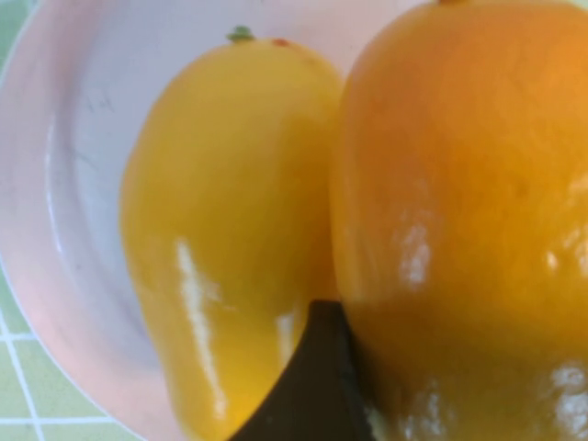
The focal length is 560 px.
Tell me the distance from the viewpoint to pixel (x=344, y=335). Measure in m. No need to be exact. 0.10 metres
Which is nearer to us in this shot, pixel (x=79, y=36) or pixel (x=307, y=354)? pixel (x=307, y=354)
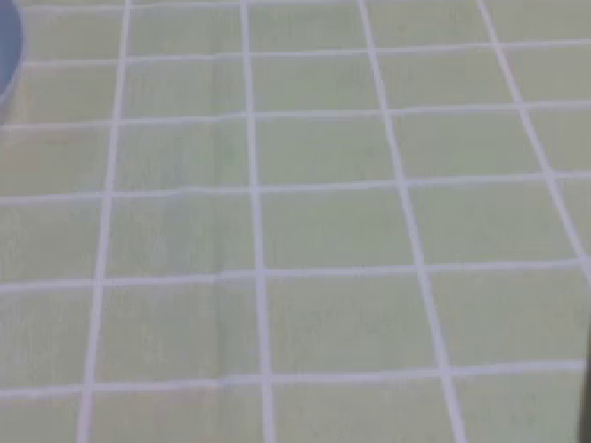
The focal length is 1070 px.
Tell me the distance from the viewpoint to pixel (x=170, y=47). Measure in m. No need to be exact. 0.39 metres
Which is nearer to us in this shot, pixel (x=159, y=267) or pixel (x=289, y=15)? pixel (x=159, y=267)
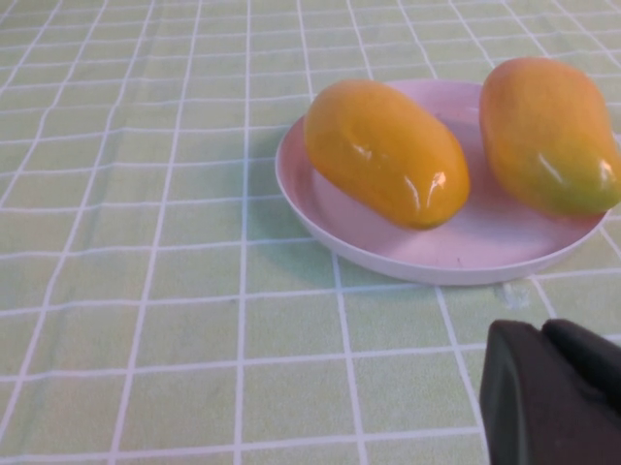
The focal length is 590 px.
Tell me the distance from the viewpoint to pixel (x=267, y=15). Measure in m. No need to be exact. 0.56 metres
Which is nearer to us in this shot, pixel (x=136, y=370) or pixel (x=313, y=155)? pixel (x=136, y=370)
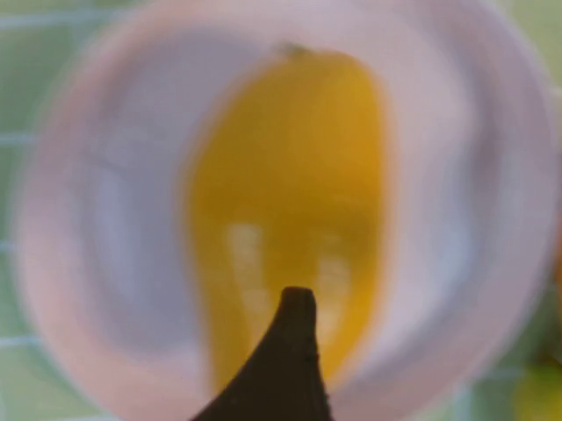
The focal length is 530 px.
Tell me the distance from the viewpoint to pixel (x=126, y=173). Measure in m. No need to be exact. 0.20 metres
